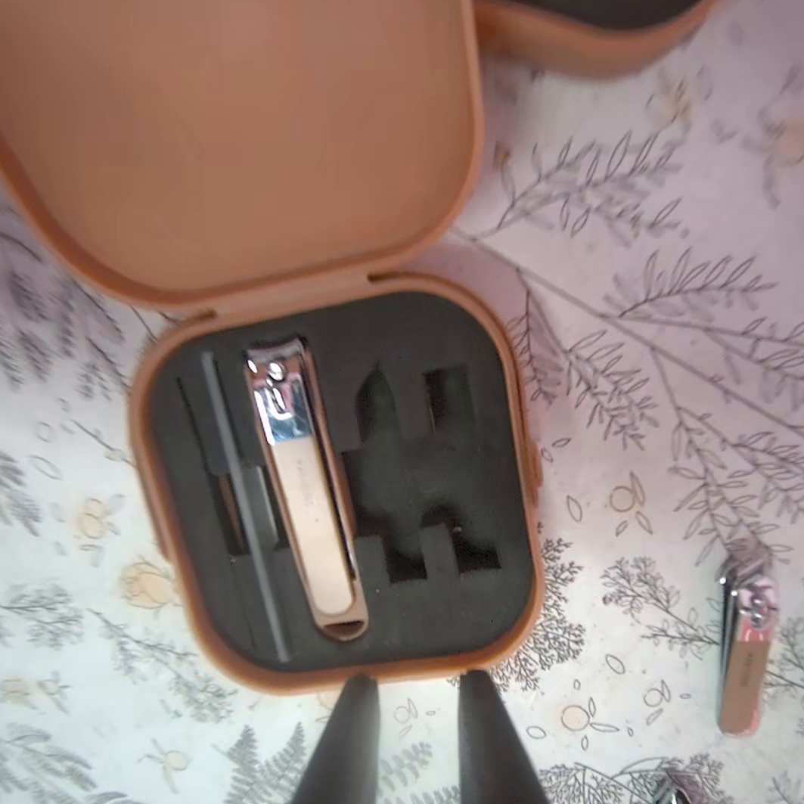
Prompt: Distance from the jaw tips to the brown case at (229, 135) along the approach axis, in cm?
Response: 7.2

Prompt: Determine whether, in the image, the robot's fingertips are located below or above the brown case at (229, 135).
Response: below

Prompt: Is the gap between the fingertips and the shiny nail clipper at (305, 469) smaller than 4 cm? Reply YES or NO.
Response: NO

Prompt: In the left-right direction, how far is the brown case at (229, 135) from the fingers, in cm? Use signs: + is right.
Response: -4.5

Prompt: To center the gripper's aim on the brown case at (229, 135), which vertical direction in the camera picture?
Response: up

